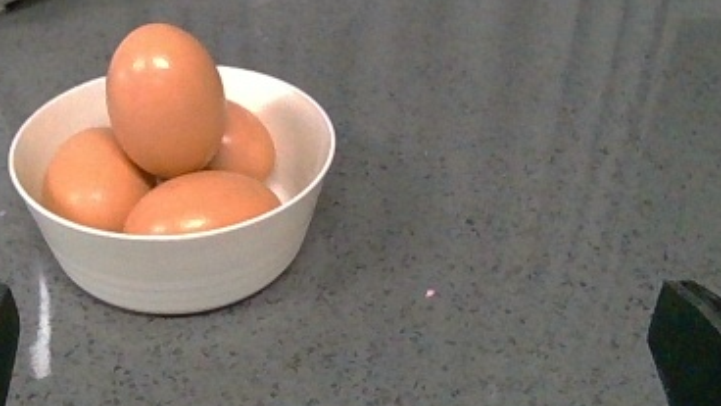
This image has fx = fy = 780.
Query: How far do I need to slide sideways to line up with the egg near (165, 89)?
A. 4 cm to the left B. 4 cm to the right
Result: A
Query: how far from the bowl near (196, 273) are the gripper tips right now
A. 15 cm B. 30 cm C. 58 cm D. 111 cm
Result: A
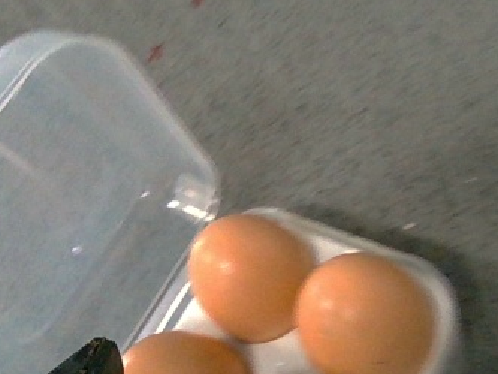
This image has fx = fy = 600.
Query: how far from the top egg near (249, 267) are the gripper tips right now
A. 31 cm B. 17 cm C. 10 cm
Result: C
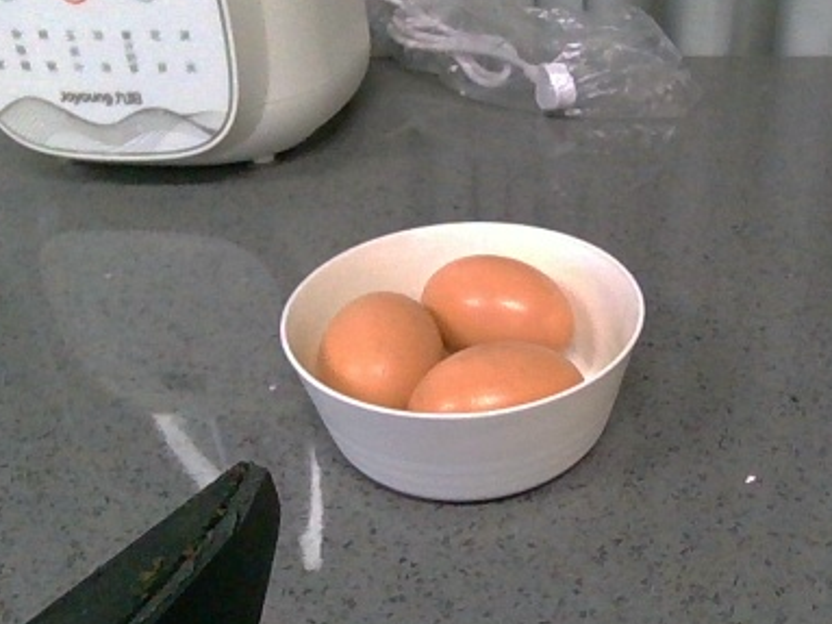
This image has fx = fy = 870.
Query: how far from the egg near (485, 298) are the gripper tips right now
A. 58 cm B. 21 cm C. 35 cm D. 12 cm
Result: B
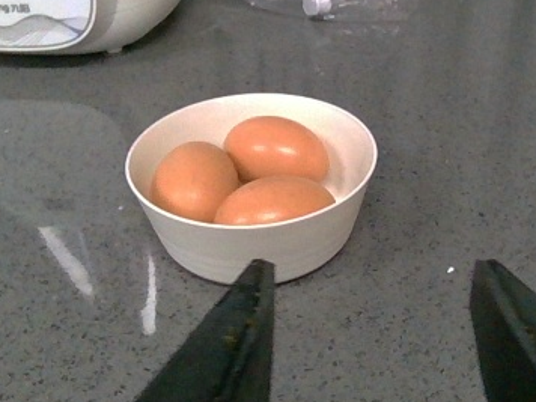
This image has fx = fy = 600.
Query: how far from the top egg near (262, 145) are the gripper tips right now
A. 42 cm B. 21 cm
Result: B
